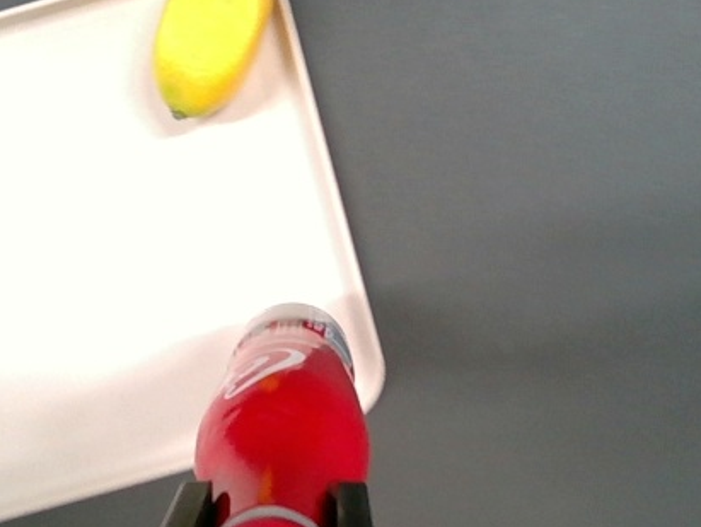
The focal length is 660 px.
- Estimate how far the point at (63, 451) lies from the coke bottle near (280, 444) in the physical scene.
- 28.1 centimeters.
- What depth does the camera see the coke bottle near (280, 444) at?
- 15.2 centimeters.
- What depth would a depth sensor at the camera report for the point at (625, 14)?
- 38.5 centimeters.
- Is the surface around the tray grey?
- Yes, the surface around the tray is grey.
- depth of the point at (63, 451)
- 37.6 centimeters.
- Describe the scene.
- A gripper at the bottom edge holds a red item with white lettering over the corner of a pale tray. A yellow, lemon-like fruit sits on the tray near the top. The tray rests on a plain grey surface.
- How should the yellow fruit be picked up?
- Gently, gripping around its middle.
